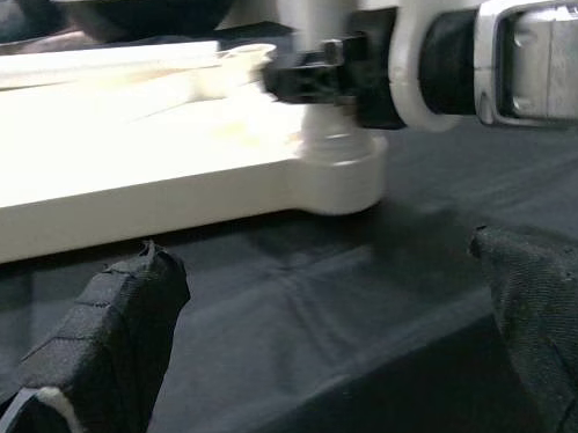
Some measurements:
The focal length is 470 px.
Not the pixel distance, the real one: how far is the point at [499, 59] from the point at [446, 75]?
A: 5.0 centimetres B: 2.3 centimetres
B: 2.3 centimetres

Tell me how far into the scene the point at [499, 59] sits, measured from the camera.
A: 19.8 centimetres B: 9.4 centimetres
A: 19.8 centimetres

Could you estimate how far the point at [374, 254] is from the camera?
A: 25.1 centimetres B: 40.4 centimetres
A: 25.1 centimetres

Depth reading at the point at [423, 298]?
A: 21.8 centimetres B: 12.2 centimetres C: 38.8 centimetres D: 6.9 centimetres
A: 21.8 centimetres

